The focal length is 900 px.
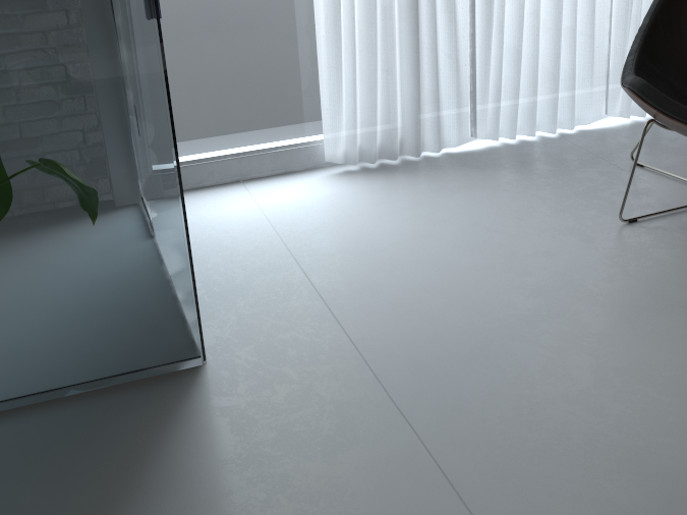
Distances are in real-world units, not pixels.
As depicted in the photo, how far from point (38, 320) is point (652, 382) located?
138cm

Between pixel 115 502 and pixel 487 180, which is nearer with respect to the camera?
pixel 115 502

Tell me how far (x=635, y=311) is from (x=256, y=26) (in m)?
1.69

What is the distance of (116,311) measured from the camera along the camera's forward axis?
209 centimetres

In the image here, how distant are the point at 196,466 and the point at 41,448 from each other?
1.17ft

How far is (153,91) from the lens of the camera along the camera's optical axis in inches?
75.3

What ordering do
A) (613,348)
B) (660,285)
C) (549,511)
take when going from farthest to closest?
(660,285) > (613,348) > (549,511)

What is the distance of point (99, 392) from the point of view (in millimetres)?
2134

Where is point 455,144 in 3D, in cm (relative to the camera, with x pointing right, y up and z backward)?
(44, 44, -349)

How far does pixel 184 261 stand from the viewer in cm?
209

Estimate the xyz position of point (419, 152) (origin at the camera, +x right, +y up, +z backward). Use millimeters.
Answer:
(294, 405, -3431)

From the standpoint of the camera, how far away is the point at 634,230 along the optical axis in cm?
275

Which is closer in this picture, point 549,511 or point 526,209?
point 549,511

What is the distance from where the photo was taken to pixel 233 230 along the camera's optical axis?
294cm

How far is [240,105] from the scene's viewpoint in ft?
10.8

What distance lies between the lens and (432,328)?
7.54 ft

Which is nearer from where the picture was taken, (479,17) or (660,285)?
(660,285)

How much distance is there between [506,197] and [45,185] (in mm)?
1638

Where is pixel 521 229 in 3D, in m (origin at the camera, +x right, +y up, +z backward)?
(0.56, 0.09, -2.81)

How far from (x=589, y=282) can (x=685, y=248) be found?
1.21ft

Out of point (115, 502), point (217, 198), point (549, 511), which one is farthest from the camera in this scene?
point (217, 198)

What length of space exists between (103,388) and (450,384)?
810 mm

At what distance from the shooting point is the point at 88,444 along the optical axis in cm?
196
